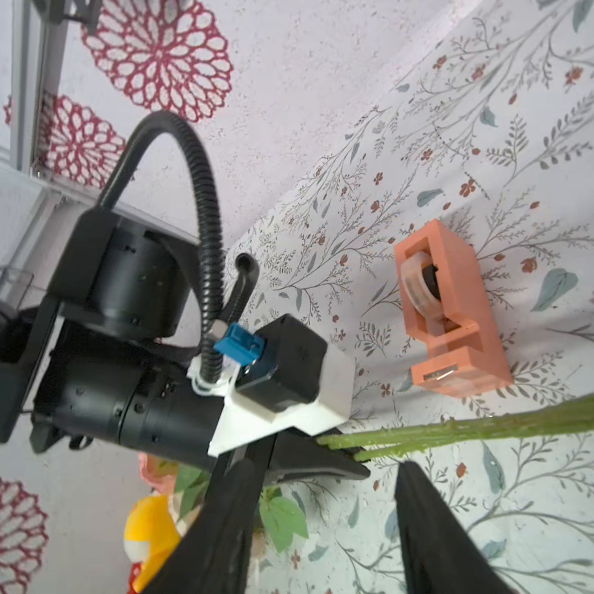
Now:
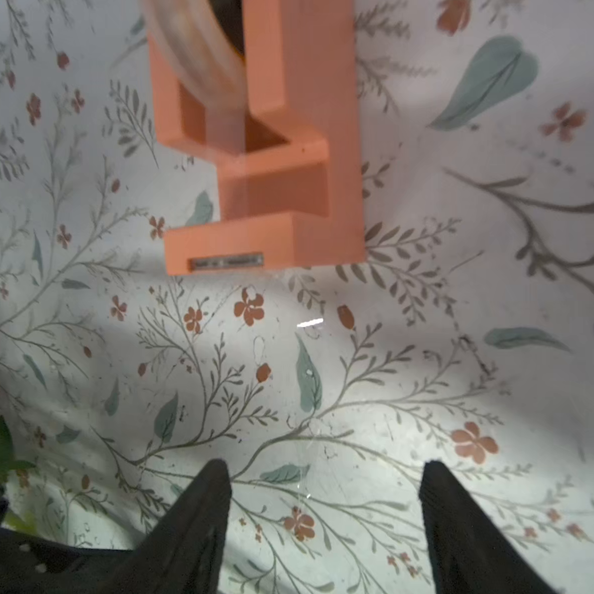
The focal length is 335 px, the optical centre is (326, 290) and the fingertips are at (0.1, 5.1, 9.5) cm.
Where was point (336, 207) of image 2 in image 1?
[489, 350]
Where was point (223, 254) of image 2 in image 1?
[438, 369]
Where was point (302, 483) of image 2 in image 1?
[503, 557]
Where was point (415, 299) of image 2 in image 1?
[550, 399]
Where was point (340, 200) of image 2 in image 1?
[490, 348]
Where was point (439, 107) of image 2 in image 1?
[533, 302]
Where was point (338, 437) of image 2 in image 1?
[523, 509]
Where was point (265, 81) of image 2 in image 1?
[450, 304]
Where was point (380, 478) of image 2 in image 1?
[563, 539]
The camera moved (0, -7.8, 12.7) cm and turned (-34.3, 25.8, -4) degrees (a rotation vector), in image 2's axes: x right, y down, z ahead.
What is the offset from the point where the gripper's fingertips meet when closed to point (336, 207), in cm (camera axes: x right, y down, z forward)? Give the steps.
In image 1: (489, 350)
Lens distortion: small, but non-square pixels can throw off triangulation
Depth ≈ 10.6 cm
Right of the camera = (x − centre x) × depth ÷ focal length = (336 − 326) × 10.6 ÷ 335 = 0.3 cm
Down from the camera = (y − centre y) × depth ÷ focal length = (207 − 290) × 10.6 ÷ 335 = -2.6 cm
From the fingertips = (right, down, depth) − fingertips = (0.3, -2.6, 10.6) − (0.1, 5.1, 9.5) = (0.2, -7.7, 1.1) cm
Between the fingers? no
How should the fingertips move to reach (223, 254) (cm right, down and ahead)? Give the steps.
In image 1: (438, 369)
Lens distortion: small, but non-square pixels can throw off triangulation
Depth ≈ 8.9 cm
Right of the camera = (x − centre x) × depth ÷ focal length = (223 − 326) × 8.9 ÷ 335 = -2.7 cm
Down from the camera = (y − centre y) × depth ÷ focal length = (254 − 290) × 8.9 ÷ 335 = -1.0 cm
From the fingertips = (right, down, depth) − fingertips = (-2.7, -1.0, 8.9) − (0.1, 5.1, 9.5) = (-2.8, -6.1, -0.6) cm
Between the fingers? no
